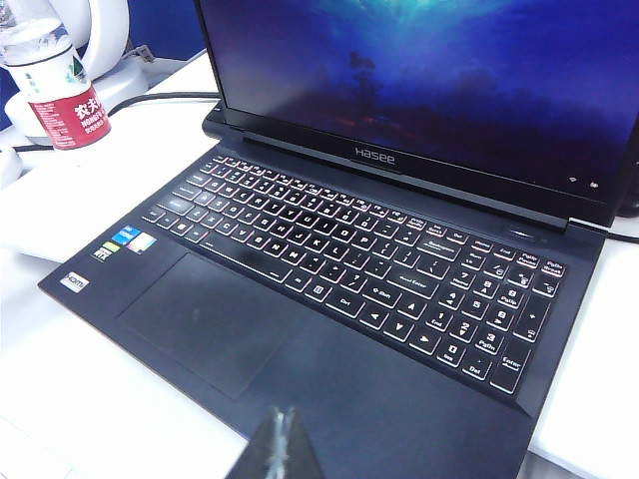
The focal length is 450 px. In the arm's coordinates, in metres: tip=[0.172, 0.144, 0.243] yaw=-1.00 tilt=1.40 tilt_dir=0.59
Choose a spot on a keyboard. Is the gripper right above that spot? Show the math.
Keyboard: pixel (349, 259)
Spot straight below the gripper: below the image
Offset right in the image ≈ 0.004 m
Offset up in the image ≈ 0.193 m
Image right, in the arm's axes = (cos(yaw), sin(yaw)) = (cos(-1.00), sin(-1.00)) = (0.540, -0.841)
Image up, in the arm's axes = (-sin(yaw), cos(yaw)) = (0.841, 0.540)
Move = offset right × image right + offset up × image up = 0.004 × (0.540, -0.841) + 0.193 × (0.841, 0.540) = (0.164, 0.101) m
Target = tip + move = (0.172, 0.144) + (0.164, 0.101) = (0.336, 0.245) m
Length of the move = √(0.164² + 0.101²) = 0.193 m
Lined up (within 0.02 m)? 0.193 ≥ 0.02, so no
